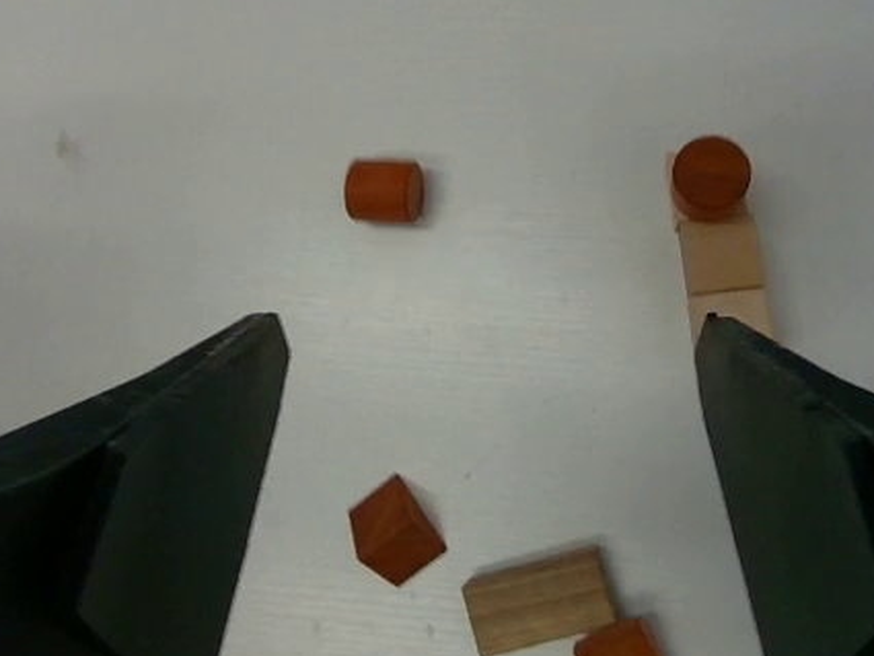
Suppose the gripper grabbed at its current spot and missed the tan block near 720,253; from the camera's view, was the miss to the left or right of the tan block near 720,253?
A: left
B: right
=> A
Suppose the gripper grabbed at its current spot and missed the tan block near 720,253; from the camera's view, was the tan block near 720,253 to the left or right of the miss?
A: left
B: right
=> B
